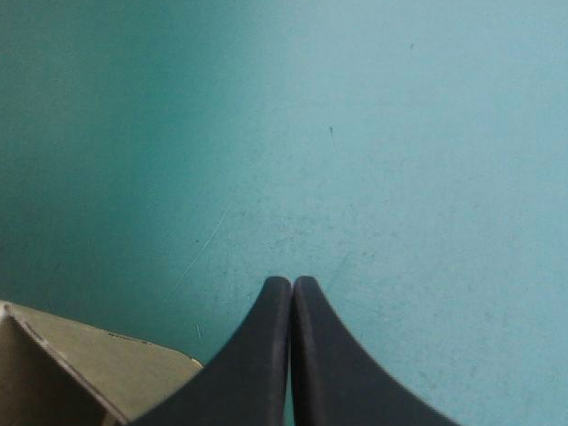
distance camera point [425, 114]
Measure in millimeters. Around 309 mm.
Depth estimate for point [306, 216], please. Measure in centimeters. Around 29.6 cm.
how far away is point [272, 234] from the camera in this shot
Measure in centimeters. Around 29.4 cm.
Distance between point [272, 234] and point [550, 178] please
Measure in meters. Around 0.183 m.
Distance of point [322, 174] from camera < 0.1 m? No.
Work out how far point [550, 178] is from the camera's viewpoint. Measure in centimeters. Around 29.5 cm.
